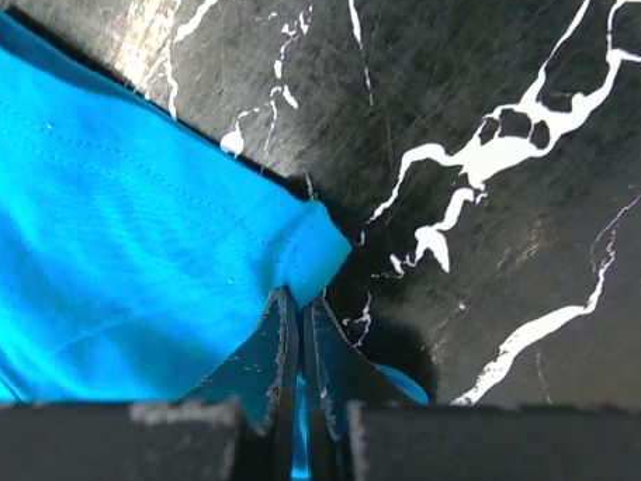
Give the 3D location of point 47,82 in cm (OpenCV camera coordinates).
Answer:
(-6.8, -3.9, 13.4)

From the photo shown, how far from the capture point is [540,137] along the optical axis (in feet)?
0.421

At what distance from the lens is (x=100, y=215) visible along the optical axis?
0.148 meters

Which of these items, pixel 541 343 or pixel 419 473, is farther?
pixel 541 343

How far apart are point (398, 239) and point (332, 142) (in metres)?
0.030

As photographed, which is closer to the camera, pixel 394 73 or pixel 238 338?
pixel 394 73

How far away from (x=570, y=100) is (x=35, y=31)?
13.0 cm

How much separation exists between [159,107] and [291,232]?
0.151 ft

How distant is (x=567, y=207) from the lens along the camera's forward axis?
133 millimetres

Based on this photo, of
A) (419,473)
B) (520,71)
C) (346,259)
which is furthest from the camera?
(346,259)

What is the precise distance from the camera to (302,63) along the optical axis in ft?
0.425

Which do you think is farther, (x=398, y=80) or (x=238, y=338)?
(x=238, y=338)

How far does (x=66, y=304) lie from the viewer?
6.28 inches

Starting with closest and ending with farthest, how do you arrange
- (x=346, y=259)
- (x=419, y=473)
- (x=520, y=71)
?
(x=419, y=473) < (x=520, y=71) < (x=346, y=259)

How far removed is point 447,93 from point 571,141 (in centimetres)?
3.1

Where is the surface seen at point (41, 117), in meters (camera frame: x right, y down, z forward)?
(-0.072, -0.032, 0.139)

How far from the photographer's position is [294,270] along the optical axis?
0.471 ft

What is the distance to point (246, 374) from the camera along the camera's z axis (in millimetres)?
89

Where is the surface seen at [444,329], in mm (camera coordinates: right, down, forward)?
(34, 24, 150)

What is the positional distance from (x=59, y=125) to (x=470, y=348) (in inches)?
4.87

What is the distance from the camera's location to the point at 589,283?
0.459 ft

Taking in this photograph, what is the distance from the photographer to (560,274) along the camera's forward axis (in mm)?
140

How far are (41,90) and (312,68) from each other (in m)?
0.069
